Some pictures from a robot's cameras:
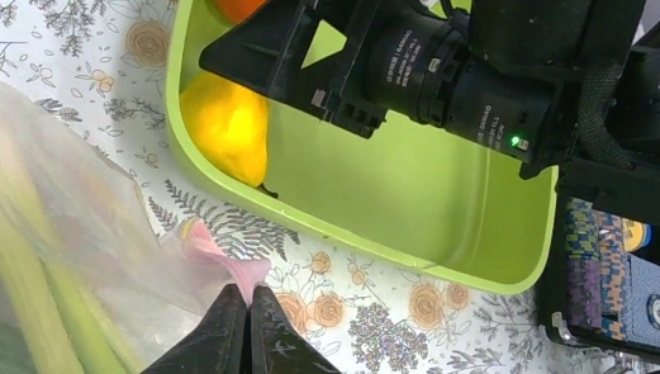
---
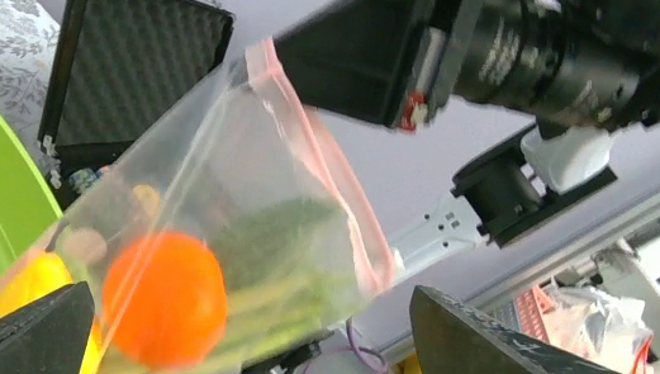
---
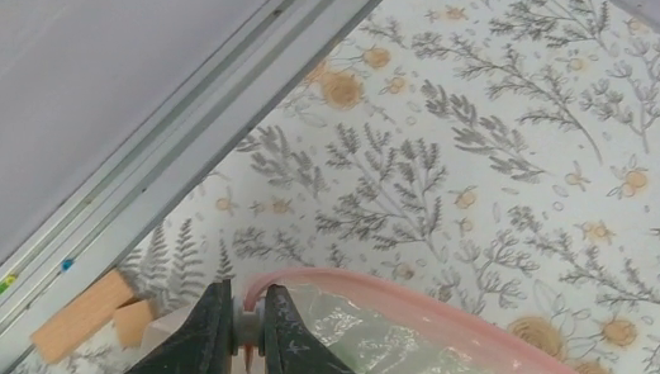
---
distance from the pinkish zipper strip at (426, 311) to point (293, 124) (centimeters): 16.4
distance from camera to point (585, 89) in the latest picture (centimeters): 42.7
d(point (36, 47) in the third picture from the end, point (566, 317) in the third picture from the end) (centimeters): 52.9
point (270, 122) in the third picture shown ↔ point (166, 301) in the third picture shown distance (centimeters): 15.2
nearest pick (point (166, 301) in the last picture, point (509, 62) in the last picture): point (166, 301) in the last picture
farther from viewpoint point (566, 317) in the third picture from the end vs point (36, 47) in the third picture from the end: point (566, 317) in the third picture from the end
